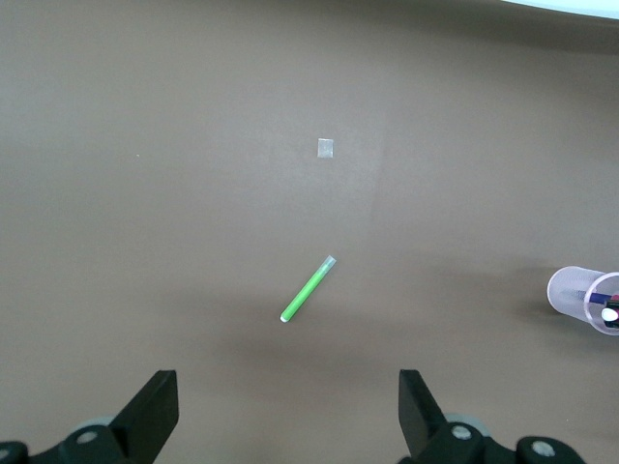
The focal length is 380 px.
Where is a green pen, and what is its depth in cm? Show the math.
Position in the image: (330, 261)
Edges: (282, 321), (333, 257)
Size in pixels = sqrt((333 - 282)^2 + (321 - 257)^2) = 82 px
Real size: about 13.3 cm
Depth = focal length * real size / size in pixels = 380 * 13.3 / 82 = 61.6 cm
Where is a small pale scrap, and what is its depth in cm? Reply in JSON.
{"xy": [325, 144], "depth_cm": 59.9}
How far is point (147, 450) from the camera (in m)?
0.12
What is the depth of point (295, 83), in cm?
59.3
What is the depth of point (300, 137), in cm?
59.9
